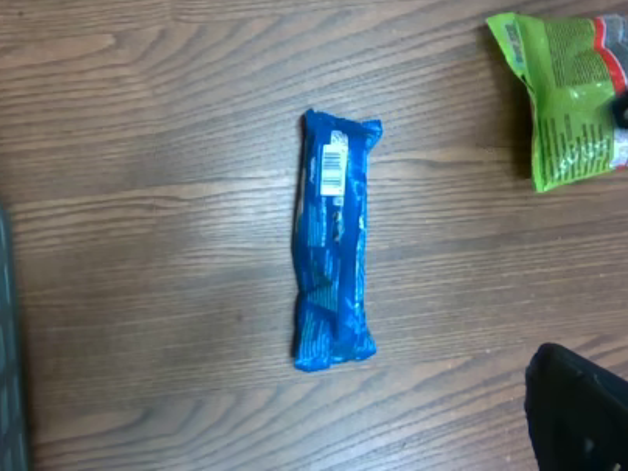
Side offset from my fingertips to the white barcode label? right 5.8cm
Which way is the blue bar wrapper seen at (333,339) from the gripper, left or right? right
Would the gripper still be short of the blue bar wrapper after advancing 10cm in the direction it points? yes
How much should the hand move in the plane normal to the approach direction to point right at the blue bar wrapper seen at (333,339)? right 5.8cm and down 18.5cm
